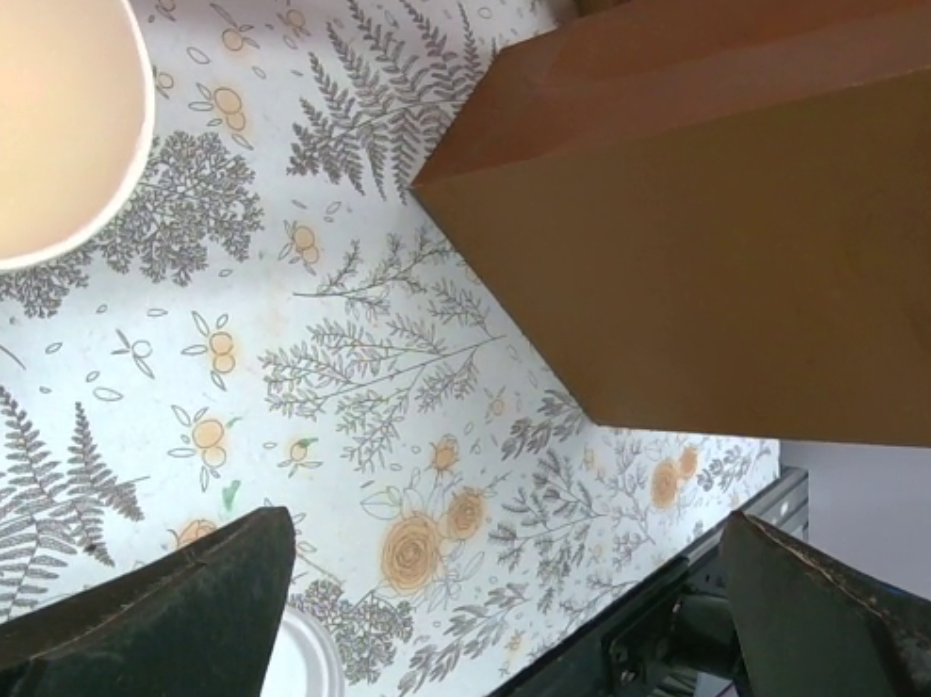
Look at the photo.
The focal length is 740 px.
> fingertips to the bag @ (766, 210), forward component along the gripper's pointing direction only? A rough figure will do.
0.16 m.
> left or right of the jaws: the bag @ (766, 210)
Right.
